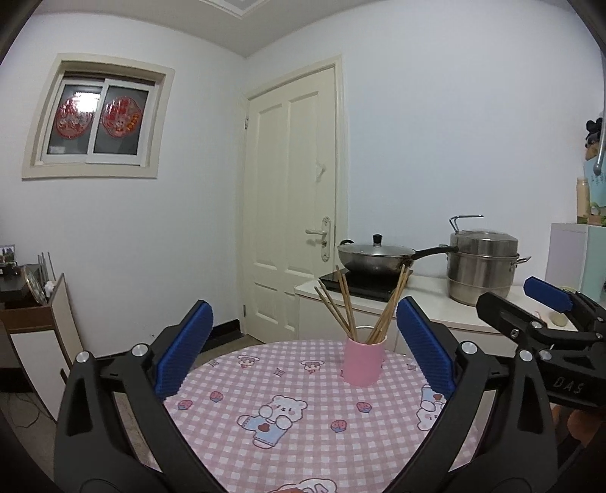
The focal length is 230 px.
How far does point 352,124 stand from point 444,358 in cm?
128.7

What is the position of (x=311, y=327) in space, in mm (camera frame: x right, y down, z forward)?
(24, 334, 795)

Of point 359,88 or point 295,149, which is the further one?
point 295,149

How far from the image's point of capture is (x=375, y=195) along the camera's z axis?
1.119m

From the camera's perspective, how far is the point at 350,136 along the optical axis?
3.861 ft

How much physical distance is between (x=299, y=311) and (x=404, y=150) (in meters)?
0.861

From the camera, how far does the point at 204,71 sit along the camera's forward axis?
1.419 m

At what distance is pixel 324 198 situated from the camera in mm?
1298

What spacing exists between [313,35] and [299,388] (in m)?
1.957

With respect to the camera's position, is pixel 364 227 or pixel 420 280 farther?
pixel 364 227

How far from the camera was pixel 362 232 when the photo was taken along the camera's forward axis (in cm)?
117.5

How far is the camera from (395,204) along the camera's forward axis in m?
1.057

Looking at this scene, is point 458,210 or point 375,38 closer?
point 458,210

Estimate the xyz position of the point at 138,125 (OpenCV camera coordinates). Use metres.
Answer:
(-1.142, -0.741, 1.190)

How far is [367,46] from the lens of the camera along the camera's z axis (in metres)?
1.043

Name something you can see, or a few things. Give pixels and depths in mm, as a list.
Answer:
- chopsticks (348,307): 407 mm
- checked cloth (303,398): 357 mm

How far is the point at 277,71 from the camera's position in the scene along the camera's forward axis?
4.866 ft

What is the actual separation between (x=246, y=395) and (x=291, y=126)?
1.472 metres
